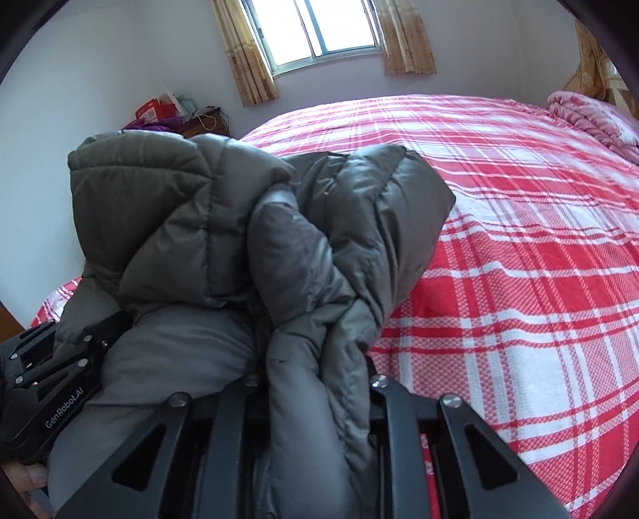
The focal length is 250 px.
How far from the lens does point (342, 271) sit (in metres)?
0.101

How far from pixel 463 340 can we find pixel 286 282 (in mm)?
104

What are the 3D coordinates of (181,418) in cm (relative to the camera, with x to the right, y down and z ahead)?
(-4.1, 4.6, 5.9)

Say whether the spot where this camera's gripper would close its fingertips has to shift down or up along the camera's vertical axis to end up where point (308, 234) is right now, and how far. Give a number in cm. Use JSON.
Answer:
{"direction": "up", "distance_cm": 5.1}

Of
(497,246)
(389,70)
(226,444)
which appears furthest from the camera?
(389,70)

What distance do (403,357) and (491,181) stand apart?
23.7cm

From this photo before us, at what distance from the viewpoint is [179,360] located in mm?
88

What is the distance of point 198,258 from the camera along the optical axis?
0.323 ft

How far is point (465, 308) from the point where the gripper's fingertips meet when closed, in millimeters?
94

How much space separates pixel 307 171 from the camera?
0.126 meters

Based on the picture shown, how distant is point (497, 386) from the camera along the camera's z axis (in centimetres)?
9.0

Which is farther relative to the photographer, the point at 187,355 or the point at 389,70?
the point at 389,70

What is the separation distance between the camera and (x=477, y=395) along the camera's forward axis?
0.093 metres

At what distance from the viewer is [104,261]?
0.105 meters

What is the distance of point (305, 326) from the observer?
8.9 centimetres

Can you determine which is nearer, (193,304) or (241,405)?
(241,405)

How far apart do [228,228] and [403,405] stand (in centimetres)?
9.5

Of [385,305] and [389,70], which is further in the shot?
[389,70]

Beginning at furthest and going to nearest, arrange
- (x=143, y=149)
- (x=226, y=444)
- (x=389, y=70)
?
(x=389, y=70)
(x=143, y=149)
(x=226, y=444)

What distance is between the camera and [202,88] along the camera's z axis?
5.016ft

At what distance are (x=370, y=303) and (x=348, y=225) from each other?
36mm

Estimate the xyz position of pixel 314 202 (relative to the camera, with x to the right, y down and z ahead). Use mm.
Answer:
(1, -35, 120)

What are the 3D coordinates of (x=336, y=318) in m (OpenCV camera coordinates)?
(0.009, 0.017, 0.092)

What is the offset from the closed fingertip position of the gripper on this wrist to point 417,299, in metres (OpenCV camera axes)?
(0.065, -0.020, 0.015)

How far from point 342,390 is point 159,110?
2.163 metres

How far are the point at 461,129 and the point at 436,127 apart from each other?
0.174 feet

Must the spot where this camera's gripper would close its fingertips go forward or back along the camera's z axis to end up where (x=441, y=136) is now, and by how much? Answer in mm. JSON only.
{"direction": "forward", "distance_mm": 211}
